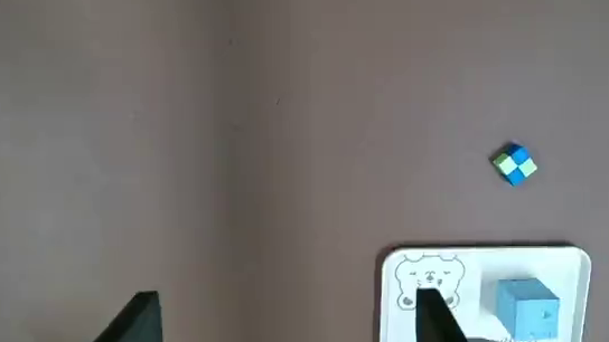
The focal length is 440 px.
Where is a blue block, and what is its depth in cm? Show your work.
Location: (527, 306)
Edges: (527, 279), (527, 340)
Apparent size = 340 - 279 = 61 px
Physical size ≈ 8.1 cm
Depth = focal length · physical size / apparent size = 440 · 8.1 / 61 = 58.4 cm
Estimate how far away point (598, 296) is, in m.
0.652
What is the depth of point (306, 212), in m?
0.615
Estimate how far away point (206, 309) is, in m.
0.635
